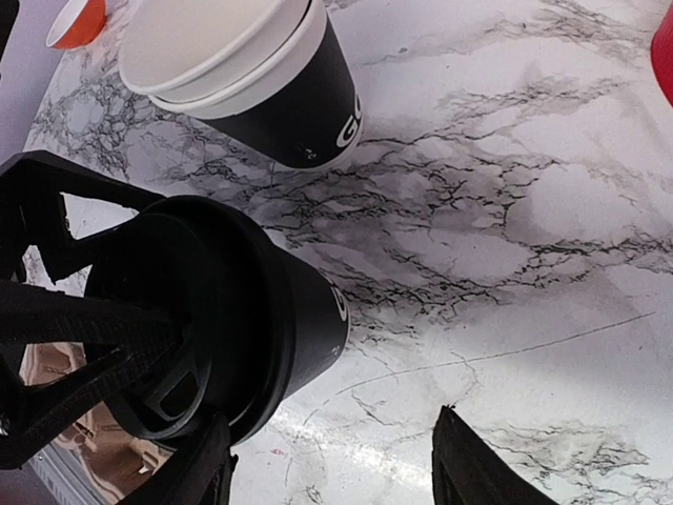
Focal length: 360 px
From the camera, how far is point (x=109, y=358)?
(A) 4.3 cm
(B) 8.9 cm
(B) 8.9 cm
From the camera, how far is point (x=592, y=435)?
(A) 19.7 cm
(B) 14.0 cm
(B) 14.0 cm
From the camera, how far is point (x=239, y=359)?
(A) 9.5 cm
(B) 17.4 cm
(A) 9.5 cm
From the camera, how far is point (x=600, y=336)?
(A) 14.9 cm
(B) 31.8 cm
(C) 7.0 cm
(A) 14.9 cm
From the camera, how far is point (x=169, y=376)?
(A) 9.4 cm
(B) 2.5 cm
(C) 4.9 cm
(A) 9.4 cm
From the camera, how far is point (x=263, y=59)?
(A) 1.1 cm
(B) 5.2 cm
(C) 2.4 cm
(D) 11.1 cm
(D) 11.1 cm
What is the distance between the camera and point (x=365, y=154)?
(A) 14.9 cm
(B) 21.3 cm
(B) 21.3 cm
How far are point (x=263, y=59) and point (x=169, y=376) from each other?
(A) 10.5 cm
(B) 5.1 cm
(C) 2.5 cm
(A) 10.5 cm
